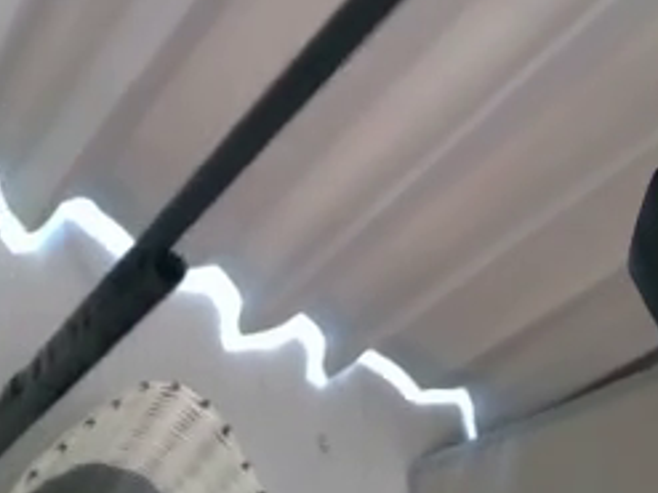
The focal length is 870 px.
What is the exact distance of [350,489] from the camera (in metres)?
1.54

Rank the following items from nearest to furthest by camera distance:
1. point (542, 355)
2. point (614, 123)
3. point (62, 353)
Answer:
point (62, 353) → point (614, 123) → point (542, 355)

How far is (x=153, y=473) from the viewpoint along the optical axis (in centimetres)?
93.8

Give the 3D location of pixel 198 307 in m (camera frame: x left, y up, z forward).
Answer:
(0.235, -0.108, 1.515)

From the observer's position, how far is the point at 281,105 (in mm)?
455

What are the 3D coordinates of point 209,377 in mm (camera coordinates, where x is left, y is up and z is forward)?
(208, -222, 1458)

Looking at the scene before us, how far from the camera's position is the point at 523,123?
4.018ft

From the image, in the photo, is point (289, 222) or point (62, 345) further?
point (289, 222)

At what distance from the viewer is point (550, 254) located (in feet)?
4.68

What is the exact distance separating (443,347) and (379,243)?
0.31 metres

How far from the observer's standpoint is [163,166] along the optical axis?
132.5 cm

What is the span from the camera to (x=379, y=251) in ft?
4.73

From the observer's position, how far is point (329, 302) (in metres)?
1.56

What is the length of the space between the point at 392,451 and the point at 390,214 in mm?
514

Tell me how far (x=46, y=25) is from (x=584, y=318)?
40.20 inches

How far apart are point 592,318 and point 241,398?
0.63 meters

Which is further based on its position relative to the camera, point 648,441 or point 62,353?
point 648,441

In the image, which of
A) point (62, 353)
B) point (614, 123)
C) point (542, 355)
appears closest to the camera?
point (62, 353)

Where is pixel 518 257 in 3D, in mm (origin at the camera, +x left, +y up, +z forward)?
(-302, -17, 1436)

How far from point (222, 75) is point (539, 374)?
88.2 centimetres

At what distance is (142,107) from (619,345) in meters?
0.95

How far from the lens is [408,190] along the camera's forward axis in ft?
4.37
